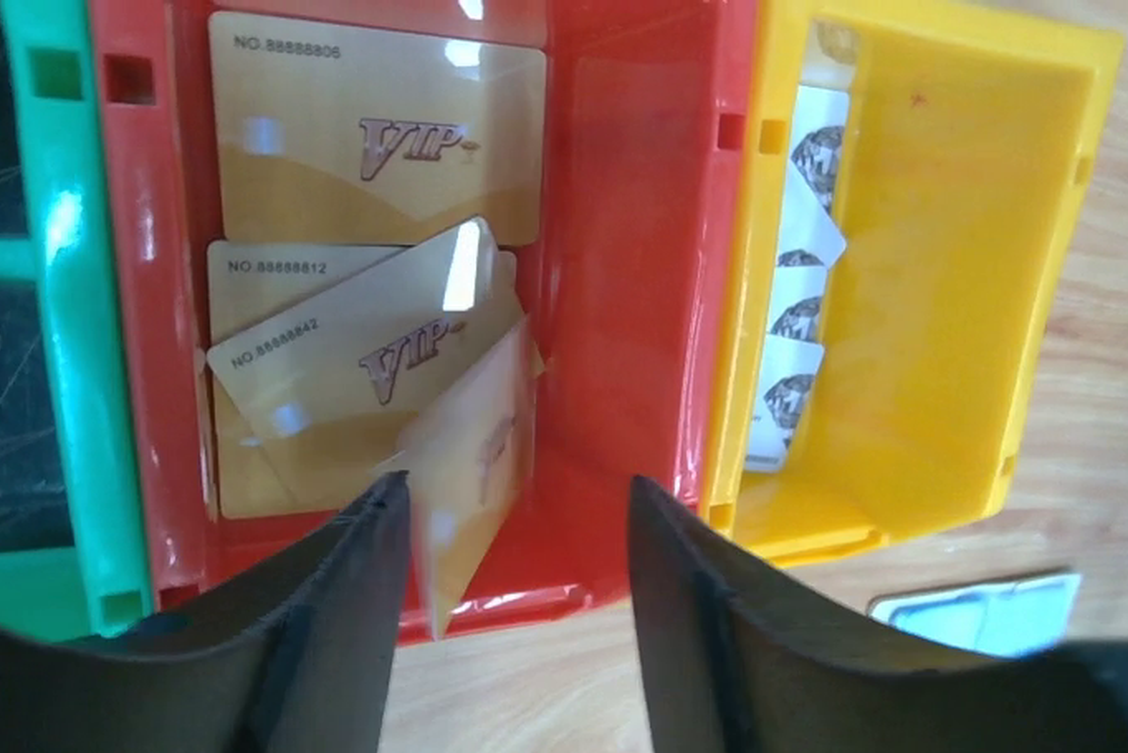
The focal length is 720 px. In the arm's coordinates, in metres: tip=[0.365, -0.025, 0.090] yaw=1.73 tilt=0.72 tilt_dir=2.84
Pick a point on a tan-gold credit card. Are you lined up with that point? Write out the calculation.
Tan-gold credit card: pixel (381, 123)
Spot straight below the gripper: (473, 446)
Gap right in the image ≈ -0.012 m
Gap up in the image ≈ 0.078 m
Image right, in the arm's axes = (cos(yaw), sin(yaw)) = (cos(1.73), sin(1.73)) = (-0.159, 0.987)
Image up, in the arm's axes = (-sin(yaw), cos(yaw)) = (-0.987, -0.159)
Move = gap right × image right + gap up × image up = -0.012 × (-0.159, 0.987) + 0.078 × (-0.987, -0.159) = (-0.075, -0.024) m
Goal = tip + move = (0.365, -0.025) + (-0.075, -0.024) = (0.290, -0.049) m
Length of the move = √((-0.075)² + (-0.024)²) = 0.079 m
Lined up (within 0.02 m)? 0.079 ≥ 0.02, so no
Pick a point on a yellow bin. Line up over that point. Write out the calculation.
Yellow bin: pixel (981, 83)
Spot straight below the gripper: (473, 446)
Gap right in the image ≈ 0.156 m
Gap up in the image ≈ 0.095 m
Image right, in the arm's axes = (cos(yaw), sin(yaw)) = (cos(1.73), sin(1.73)) = (-0.159, 0.987)
Image up, in the arm's axes = (-sin(yaw), cos(yaw)) = (-0.987, -0.159)
Move = gap right × image right + gap up × image up = 0.156 × (-0.159, 0.987) + 0.095 × (-0.987, -0.159) = (-0.119, 0.139) m
Goal = tip + move = (0.365, -0.025) + (-0.119, 0.139) = (0.246, 0.114) m
Length of the move = √((-0.119)² + 0.139²) = 0.183 m
Lined up to begin with (within 0.02 m)? 0.183 ≥ 0.02, so no
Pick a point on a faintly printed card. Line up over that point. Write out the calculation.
Faintly printed card: pixel (791, 363)
Spot straight below the gripper: (473, 446)
Gap right in the image ≈ 0.141 m
Gap up in the image ≈ 0.003 m
Image right, in the arm's axes = (cos(yaw), sin(yaw)) = (cos(1.73), sin(1.73)) = (-0.159, 0.987)
Image up, in the arm's axes = (-sin(yaw), cos(yaw)) = (-0.987, -0.159)
Move = gap right × image right + gap up × image up = 0.141 × (-0.159, 0.987) + 0.003 × (-0.987, -0.159) = (-0.025, 0.139) m
Goal = tip + move = (0.365, -0.025) + (-0.025, 0.139) = (0.340, 0.114) m
Length of the move = √((-0.025)² + 0.139²) = 0.141 m
Lined up to begin with (within 0.02 m)? 0.141 ≥ 0.02, so no
